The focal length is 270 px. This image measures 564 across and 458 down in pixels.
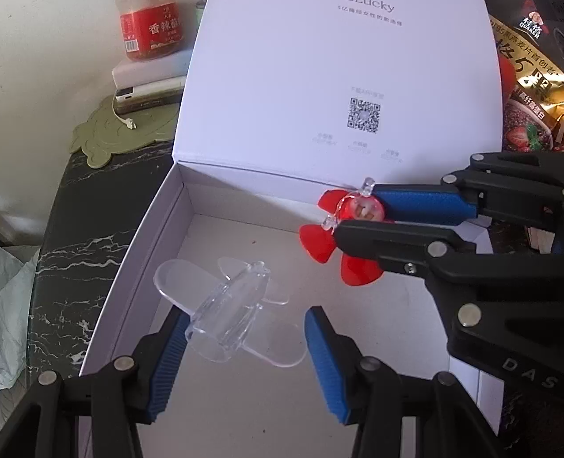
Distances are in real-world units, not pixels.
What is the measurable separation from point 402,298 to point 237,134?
0.519 feet

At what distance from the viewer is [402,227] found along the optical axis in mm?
97

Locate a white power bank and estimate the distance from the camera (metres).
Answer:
[150, 88], 0.263 metres

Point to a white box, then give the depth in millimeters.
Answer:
[133,256], 125 millimeters

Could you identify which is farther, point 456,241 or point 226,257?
point 226,257

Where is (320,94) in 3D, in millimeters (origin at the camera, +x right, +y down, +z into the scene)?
(24, -78, 145)

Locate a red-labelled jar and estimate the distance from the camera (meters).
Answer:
(148, 21), 0.197 meters

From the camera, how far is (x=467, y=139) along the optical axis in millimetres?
144

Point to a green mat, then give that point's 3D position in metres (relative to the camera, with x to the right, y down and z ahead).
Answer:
(120,136), at (-0.178, -0.106, 0.252)

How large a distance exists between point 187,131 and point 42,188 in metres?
0.488

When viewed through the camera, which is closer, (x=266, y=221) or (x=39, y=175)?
(x=266, y=221)

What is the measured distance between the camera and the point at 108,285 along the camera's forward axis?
167 mm

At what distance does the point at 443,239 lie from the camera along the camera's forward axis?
0.276ft

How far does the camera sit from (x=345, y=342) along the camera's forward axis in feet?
0.298

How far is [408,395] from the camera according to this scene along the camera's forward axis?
65 millimetres

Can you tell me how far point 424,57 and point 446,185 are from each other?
101 mm

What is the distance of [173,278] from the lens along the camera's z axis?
0.374 ft

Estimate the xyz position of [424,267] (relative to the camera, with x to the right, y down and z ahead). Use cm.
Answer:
(5.0, 1.3, 8.5)

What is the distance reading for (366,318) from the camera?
171mm

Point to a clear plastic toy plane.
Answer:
[230, 309]

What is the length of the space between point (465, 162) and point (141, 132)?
303mm

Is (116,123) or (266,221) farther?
(116,123)
